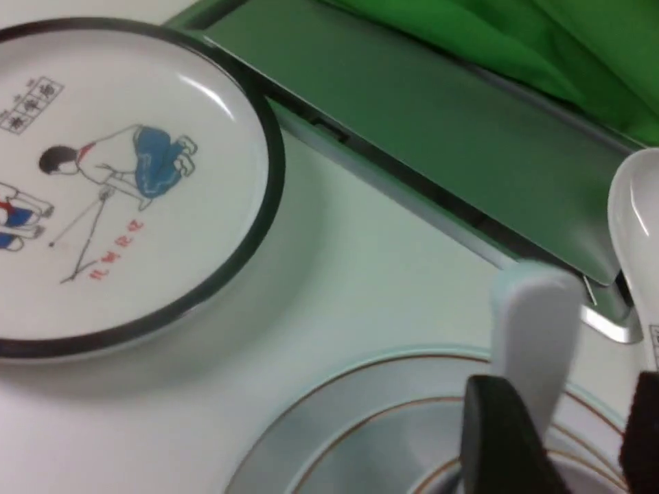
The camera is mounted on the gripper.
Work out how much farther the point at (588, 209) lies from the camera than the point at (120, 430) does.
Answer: 6.3 centimetres
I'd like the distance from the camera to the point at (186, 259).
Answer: 26.7 centimetres
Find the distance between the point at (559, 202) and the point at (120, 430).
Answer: 22.3 centimetres
